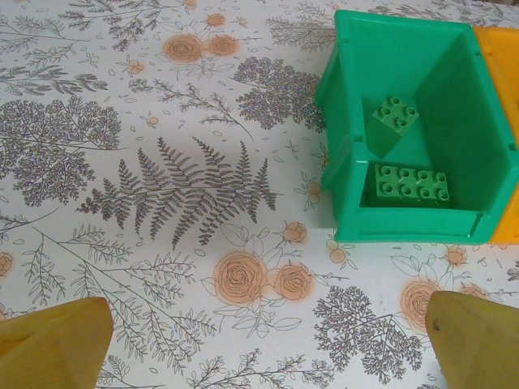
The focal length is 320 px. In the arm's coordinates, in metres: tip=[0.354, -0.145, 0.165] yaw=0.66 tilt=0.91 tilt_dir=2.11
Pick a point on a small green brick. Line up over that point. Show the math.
Small green brick: pixel (393, 117)
Going straight down, the gripper lands at: (238, 331)
Offset right in the picture ~ 0.124 m
Offset up in the picture ~ 0.163 m
Picture right, in the arm's axes = (cos(yaw), sin(yaw)) = (cos(0.66), sin(0.66)) = (0.790, 0.613)
Picture up, in the arm's axes = (-sin(yaw), cos(yaw)) = (-0.613, 0.790)
Move = offset right * picture right + offset up * picture up = 0.124 * (0.790, 0.613) + 0.163 * (-0.613, 0.790) = (-0.002, 0.205) m
Goal = tip + move = (0.354, -0.145) + (-0.002, 0.205) = (0.352, 0.060) m
Distance to move = sqrt((-0.002)**2 + 0.205**2) = 0.205 m
Lined up already (within 0.02 m)? 0.205 >= 0.02, so no
